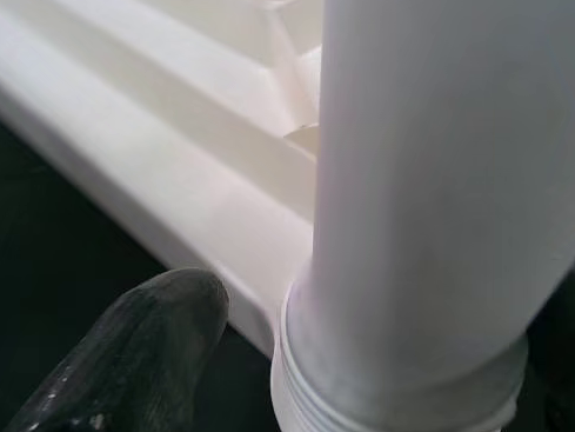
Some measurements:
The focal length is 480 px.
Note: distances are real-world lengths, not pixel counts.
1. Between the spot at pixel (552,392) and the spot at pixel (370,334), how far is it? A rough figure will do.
That's roughly 3 cm.
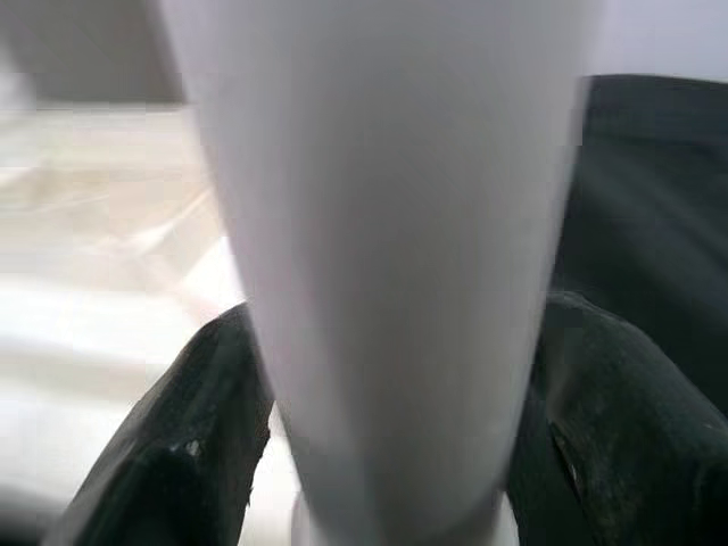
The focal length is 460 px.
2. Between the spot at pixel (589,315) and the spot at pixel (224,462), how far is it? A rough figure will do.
That's roughly 6 cm.
